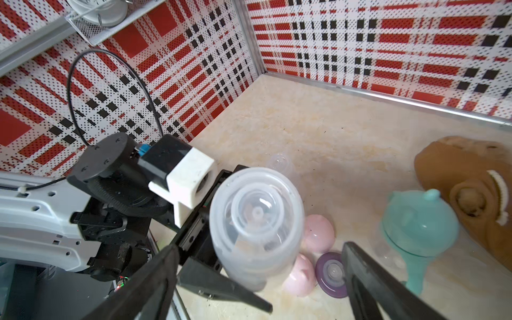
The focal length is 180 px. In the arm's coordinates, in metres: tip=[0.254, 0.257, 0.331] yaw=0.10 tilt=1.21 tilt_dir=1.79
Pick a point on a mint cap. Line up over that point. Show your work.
Mint cap: at (418, 222)
Where the gripper would land: (311, 310)
Offset right in the picture ≈ 0.143 m
Offset up in the picture ≈ 0.059 m
Picture right, in the arm's axes = (cos(yaw), sin(yaw)) = (cos(0.10), sin(0.10)) = (0.995, 0.100)
Picture up, in the arm's axes = (-sin(yaw), cos(yaw)) = (-0.100, 0.995)
Move = offset right × picture right + offset up × picture up = 0.143 × (0.995, 0.100) + 0.059 × (-0.100, 0.995) = (0.136, 0.073) m
Goal = tip + move = (0.254, 0.257) + (0.136, 0.073) = (0.390, 0.330) m
Distance to move = √(0.136² + 0.073²) = 0.154 m
Lined up before moving (within 0.02 m)? 0.154 ≥ 0.02, so no
